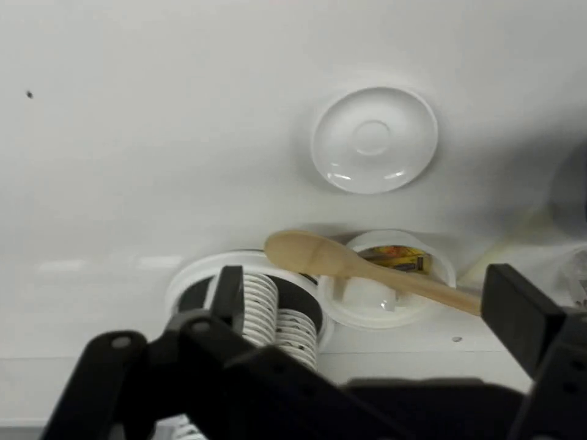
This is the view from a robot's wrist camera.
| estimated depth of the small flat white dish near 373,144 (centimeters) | 44.6 |
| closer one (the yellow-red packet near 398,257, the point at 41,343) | yellow-red packet near 398,257 |
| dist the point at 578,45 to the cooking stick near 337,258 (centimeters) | 28.3 |
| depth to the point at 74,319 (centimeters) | 66.3 |
